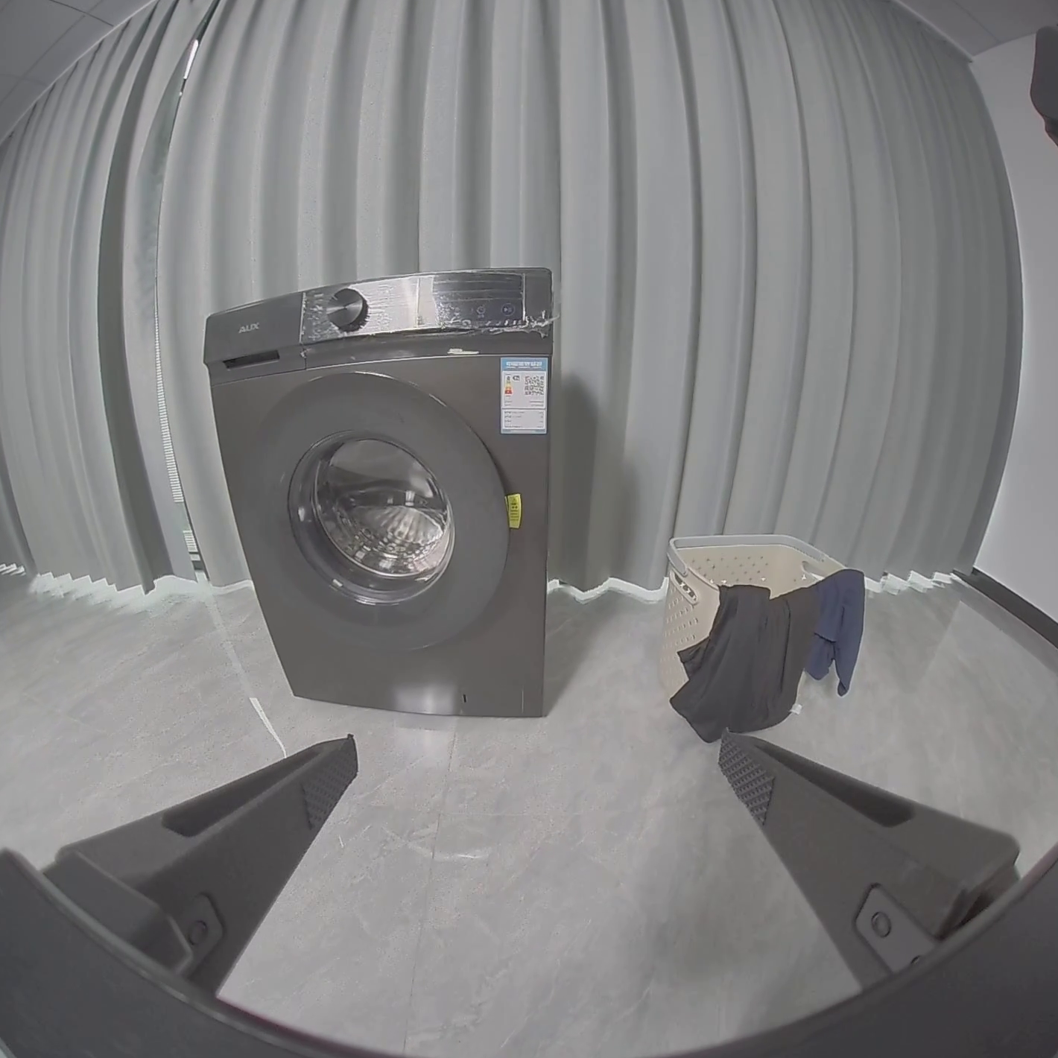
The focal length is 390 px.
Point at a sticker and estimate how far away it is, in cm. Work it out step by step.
Position in the image: (523, 375)
Edges: (524, 358), (524, 433)
Apparent span = 433 - 358 = 75 px
Actual span ≈ 10.8 cm
Distance from the camera = focal length × actual span / apparent span = 390 × 10.8 / 75 = 56.2 cm
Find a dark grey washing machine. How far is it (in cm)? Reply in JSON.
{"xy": [384, 411], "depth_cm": 51.0}
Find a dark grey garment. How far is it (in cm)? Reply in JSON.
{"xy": [746, 669], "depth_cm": 61.4}
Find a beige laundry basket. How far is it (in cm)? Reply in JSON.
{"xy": [687, 602], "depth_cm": 73.5}
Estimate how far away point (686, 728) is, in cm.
76.1
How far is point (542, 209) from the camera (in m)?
0.834
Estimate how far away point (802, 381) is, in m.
1.016
